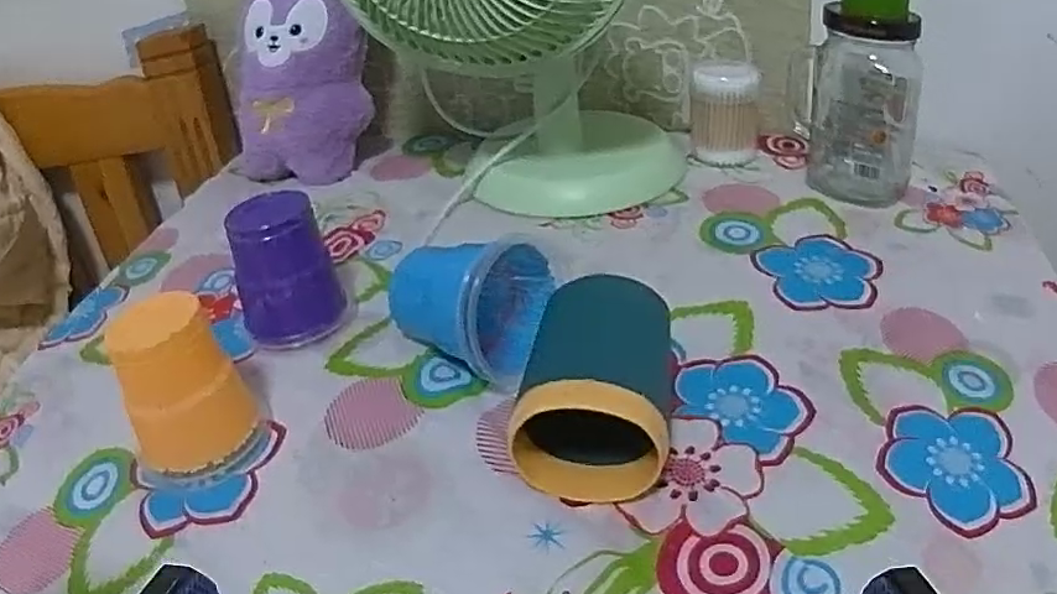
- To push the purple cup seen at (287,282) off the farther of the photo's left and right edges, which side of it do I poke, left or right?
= left
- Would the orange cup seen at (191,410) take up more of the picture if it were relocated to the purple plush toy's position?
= no
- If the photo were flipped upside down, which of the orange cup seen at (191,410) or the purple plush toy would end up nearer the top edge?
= the orange cup
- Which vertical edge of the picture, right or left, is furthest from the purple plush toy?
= right
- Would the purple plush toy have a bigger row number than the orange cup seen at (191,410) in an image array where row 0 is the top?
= no
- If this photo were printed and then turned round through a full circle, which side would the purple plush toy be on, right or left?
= left
